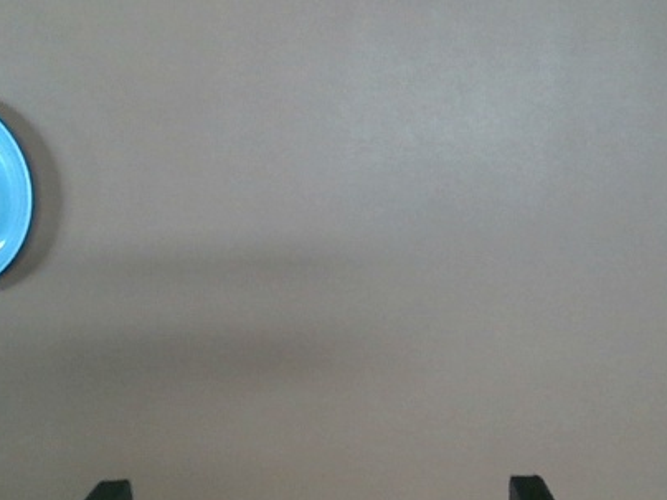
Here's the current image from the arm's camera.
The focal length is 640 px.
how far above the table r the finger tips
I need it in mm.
Approx. 462 mm
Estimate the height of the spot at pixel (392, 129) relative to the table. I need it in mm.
Approx. 0 mm
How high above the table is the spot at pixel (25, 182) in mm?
Approx. 19 mm
